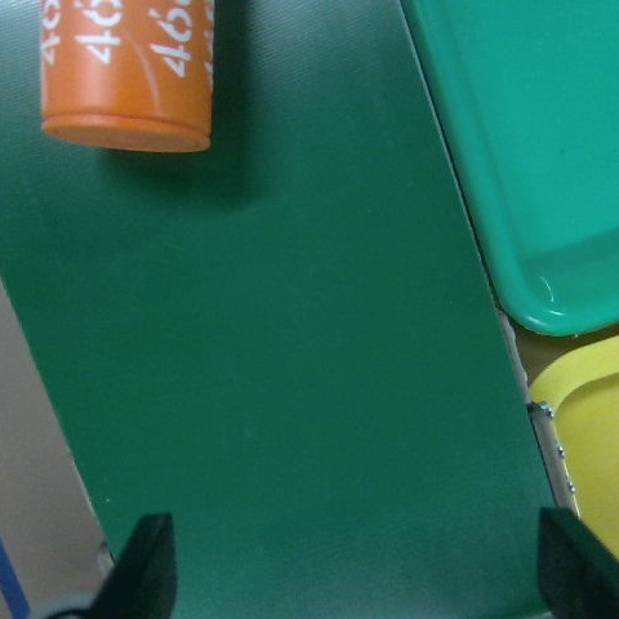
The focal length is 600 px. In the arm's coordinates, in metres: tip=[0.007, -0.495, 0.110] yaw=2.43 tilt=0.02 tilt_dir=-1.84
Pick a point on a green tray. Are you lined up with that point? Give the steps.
Green tray: pixel (579, 106)
Going straight down, the gripper lands at: (344, 469)
Error right in the picture ≈ 0.105 m
Error up in the picture ≈ 0.131 m
Picture right, in the arm's axes = (cos(yaw), sin(yaw)) = (cos(2.43), sin(2.43)) = (-0.757, 0.653)
Picture up, in the arm's axes = (-sin(yaw), cos(yaw)) = (-0.653, -0.757)
Move = error right · picture right + error up · picture up = 0.105 · (-0.757, 0.653) + 0.131 · (-0.653, -0.757) = (-0.165, -0.031) m
New position = tip + move = (0.007, -0.495) + (-0.165, -0.031) = (-0.158, -0.526) m
Distance to move = √((-0.165)² + (-0.031)²) = 0.168 m
Lined up (within 0.02 m)? 0.168 ≥ 0.02, so no
